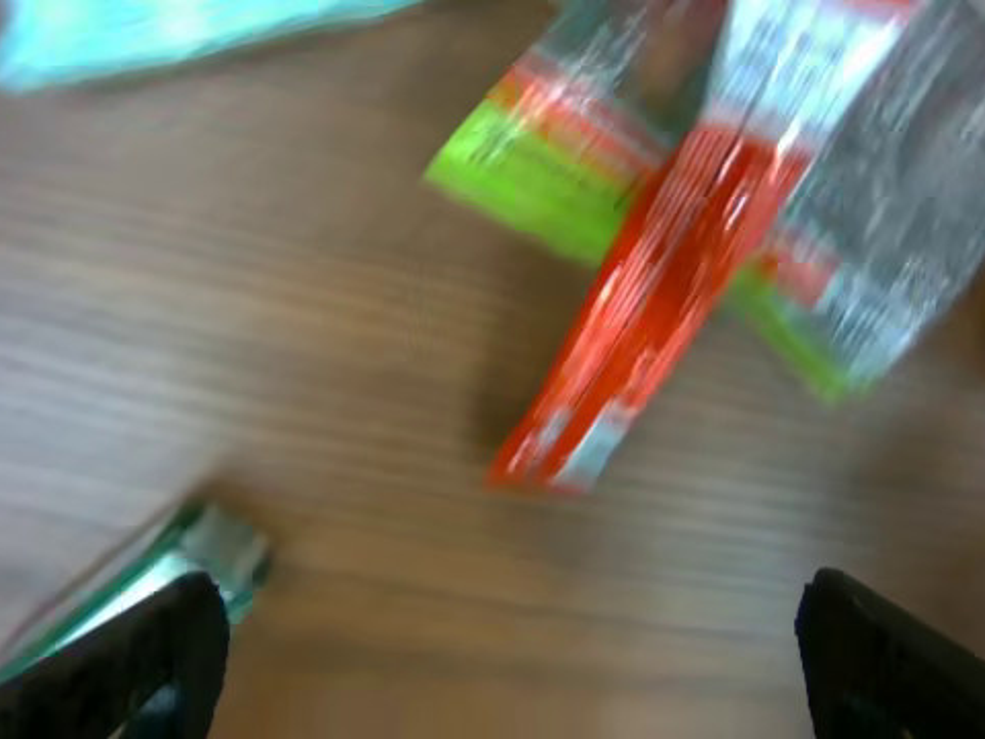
| L/R offset to the pale teal packet at pixel <70, 42> | Left 0.097 meters. |
| TCP vertical move in camera frame for the pale teal packet at pixel <70, 42> | Up. |
| the pale teal packet at pixel <70, 42> camera range | 0.144 meters. |
